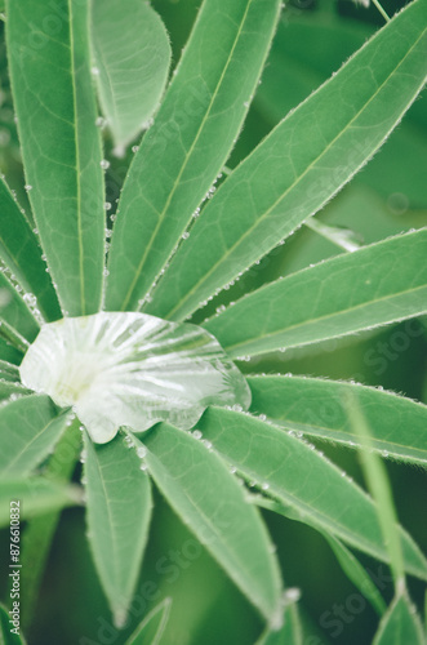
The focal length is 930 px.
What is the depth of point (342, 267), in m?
0.101
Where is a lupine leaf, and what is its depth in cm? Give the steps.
Pixel: (217, 514)
Edge pixels: (155, 428), (279, 619)
Span in pixels = sqrt((279 - 155)^2 + (619 - 428)^2) = 228 px
Actual span ≈ 1.9 cm
Depth = focal length * actual span / span in pixels = 930 * 1.9 / 228 = 7.8 cm
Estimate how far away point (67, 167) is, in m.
0.093
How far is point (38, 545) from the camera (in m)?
0.105
